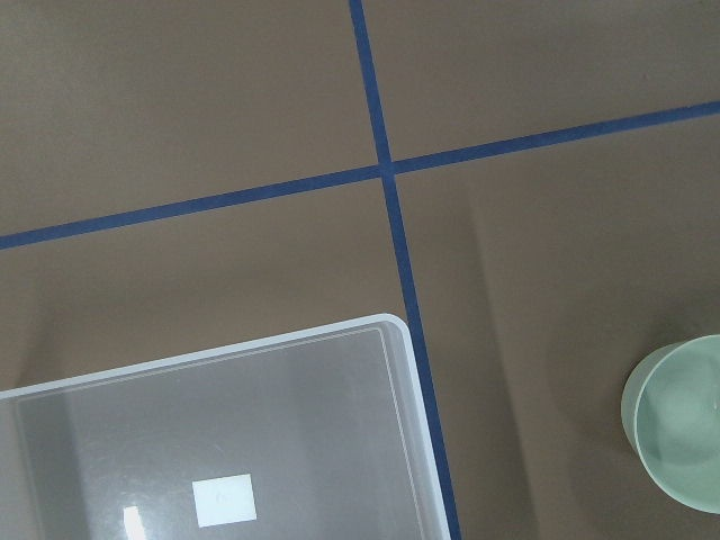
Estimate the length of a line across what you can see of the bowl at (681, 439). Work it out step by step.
Real span ≈ 11.2 cm
Opposite edges: (670, 344), (670, 497)
Span in pixels = 497 - 344 = 153 px
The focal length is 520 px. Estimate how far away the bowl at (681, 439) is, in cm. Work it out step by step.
Depth = focal length · real span / span in pixels = 520 · 11.2 / 153 = 38.1 cm
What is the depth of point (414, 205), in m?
0.40
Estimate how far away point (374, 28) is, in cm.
40.1
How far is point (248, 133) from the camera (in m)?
0.40
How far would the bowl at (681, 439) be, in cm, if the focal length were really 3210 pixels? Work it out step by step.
Depth = focal length · real span / span in pixels = 3210 · 11.2 / 153 = 235.0 cm
